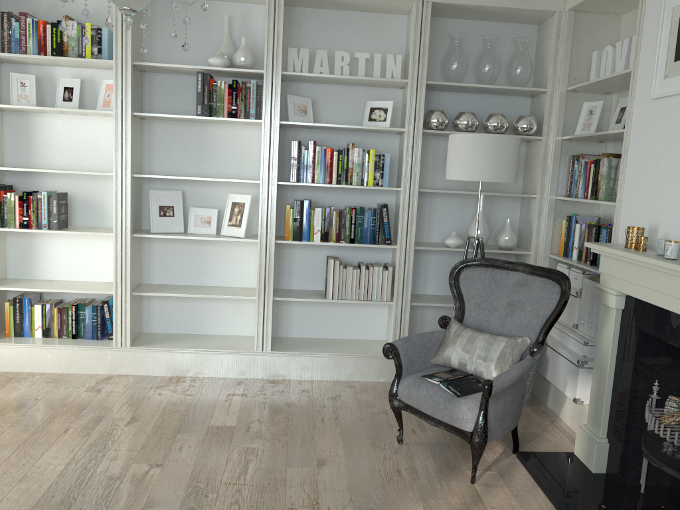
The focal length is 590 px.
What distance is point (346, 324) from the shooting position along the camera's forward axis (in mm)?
4566

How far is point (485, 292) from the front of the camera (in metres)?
3.39

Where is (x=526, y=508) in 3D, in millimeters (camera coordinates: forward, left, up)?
(2699, -857, -1161)

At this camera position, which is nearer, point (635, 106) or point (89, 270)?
point (635, 106)

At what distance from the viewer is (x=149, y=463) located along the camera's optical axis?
292 centimetres

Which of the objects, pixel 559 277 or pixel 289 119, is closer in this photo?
pixel 559 277

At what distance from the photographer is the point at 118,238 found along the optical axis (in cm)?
399

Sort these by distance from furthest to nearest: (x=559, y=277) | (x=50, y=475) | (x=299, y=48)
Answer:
(x=299, y=48) → (x=559, y=277) → (x=50, y=475)

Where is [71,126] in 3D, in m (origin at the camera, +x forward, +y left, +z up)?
(4.22, 1.92, 0.92)

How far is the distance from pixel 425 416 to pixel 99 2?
3525mm

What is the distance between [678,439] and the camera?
2442mm

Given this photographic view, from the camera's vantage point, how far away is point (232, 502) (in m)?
2.62

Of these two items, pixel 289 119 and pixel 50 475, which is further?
pixel 289 119

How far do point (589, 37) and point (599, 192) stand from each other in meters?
1.12

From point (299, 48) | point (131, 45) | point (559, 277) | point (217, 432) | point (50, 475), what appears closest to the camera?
point (50, 475)

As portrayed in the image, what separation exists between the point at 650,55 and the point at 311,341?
9.37 ft

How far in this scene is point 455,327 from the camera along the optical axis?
3333 mm

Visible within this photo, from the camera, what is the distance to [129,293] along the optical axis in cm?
404

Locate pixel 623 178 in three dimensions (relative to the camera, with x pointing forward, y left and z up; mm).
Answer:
(3156, -1521, 407)

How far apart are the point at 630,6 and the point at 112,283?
4.02m

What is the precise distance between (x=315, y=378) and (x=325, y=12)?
2.63 m

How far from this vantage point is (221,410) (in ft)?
11.8

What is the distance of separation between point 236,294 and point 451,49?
7.55ft
